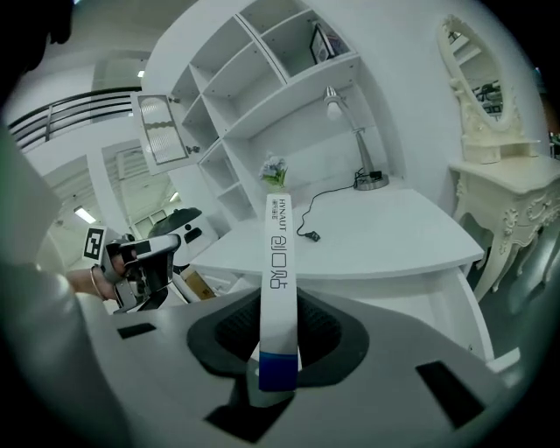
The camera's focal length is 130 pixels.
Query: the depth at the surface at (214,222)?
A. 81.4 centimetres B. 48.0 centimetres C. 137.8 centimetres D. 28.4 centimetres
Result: C
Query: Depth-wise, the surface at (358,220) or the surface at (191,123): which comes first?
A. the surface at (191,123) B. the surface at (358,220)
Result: B
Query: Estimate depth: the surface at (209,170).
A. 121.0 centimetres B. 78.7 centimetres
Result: B
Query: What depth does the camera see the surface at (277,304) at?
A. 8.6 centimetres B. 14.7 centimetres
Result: A
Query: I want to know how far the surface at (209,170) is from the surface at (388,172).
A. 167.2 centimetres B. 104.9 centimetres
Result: B
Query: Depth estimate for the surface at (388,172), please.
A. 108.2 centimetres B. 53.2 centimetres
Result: B
